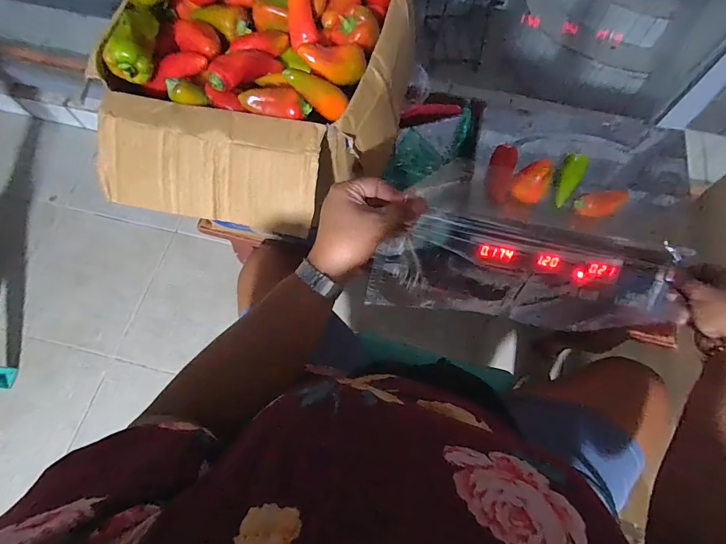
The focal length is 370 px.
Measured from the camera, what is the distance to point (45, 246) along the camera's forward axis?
1158 millimetres

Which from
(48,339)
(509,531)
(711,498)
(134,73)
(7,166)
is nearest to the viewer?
(509,531)

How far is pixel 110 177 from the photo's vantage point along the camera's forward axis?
0.429 meters

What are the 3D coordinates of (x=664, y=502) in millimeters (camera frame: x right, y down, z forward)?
(276, 210, 331)

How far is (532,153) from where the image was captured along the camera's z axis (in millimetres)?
610

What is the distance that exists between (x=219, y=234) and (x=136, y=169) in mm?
297

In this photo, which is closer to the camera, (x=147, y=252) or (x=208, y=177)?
(x=208, y=177)

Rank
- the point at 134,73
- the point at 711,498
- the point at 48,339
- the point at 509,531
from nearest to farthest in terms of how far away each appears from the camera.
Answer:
the point at 509,531, the point at 711,498, the point at 134,73, the point at 48,339

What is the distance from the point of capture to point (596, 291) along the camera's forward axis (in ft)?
1.931

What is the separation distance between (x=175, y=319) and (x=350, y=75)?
1.056 metres

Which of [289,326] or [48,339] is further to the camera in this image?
[48,339]

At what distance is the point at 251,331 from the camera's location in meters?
0.340

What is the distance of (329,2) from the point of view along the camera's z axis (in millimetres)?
457

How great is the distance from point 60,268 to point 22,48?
0.827 meters

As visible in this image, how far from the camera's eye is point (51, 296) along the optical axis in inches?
43.93

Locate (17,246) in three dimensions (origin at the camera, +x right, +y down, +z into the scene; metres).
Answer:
(-1.146, -0.087, 1.270)

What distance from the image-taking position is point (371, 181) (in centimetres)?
36.3

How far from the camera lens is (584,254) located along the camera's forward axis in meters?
0.581

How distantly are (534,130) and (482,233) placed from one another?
0.198 metres

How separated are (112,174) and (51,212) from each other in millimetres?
1053

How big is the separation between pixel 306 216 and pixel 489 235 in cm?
33.0

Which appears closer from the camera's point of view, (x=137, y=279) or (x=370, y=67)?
(x=370, y=67)

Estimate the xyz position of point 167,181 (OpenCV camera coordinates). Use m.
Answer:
(-0.216, -0.101, 0.418)
